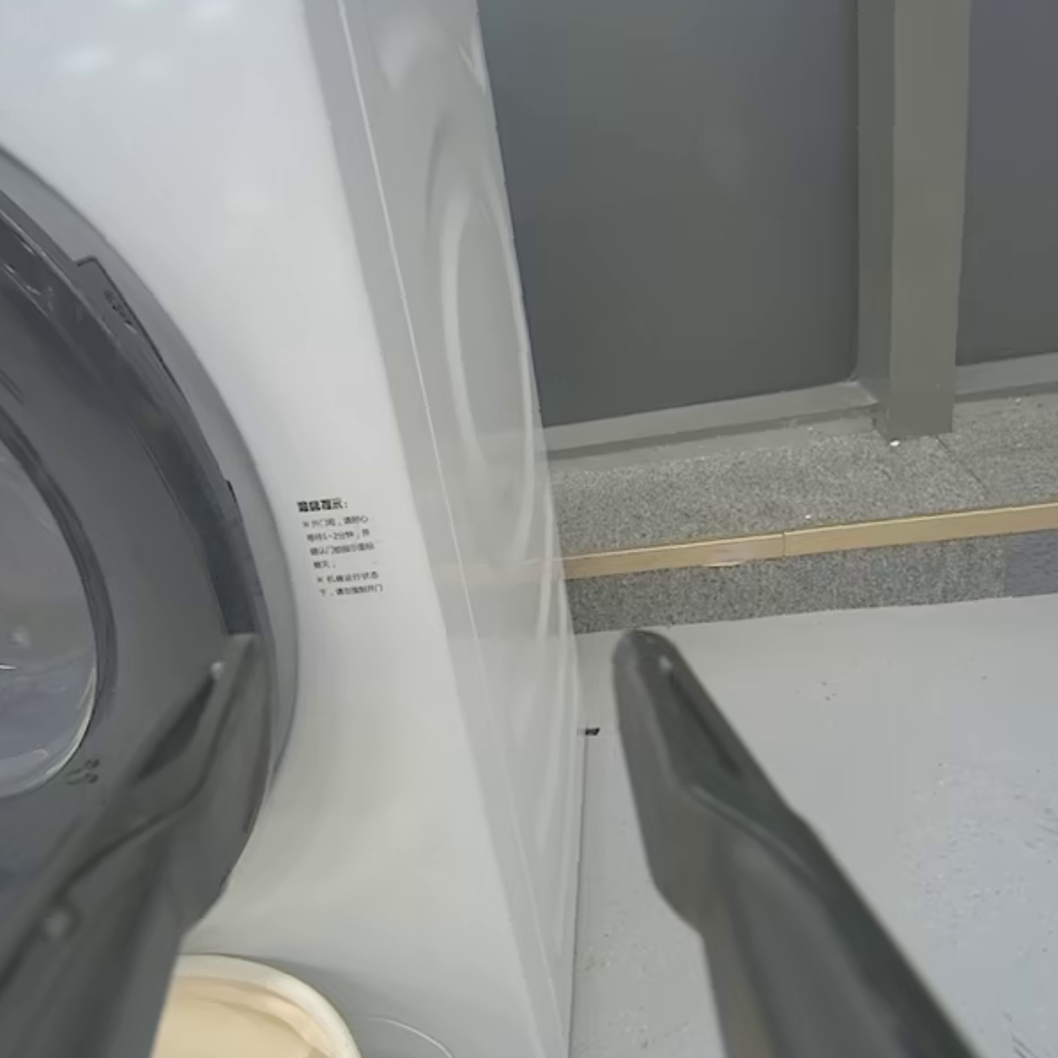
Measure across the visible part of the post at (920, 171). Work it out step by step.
True span ≈ 13.1 cm
Edges: (857, 171), (965, 171)
Span in the image = 965 − 857 = 108 px
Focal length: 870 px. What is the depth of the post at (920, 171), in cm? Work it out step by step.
Depth = focal length × true span / span in the image = 870 × 13.1 / 108 = 105.5 cm
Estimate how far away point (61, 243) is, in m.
0.339
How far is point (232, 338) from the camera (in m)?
0.362
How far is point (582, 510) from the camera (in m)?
1.237
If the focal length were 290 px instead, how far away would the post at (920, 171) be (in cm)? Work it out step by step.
Depth = focal length × true span / span in the image = 290 × 13.1 / 108 = 35.2 cm
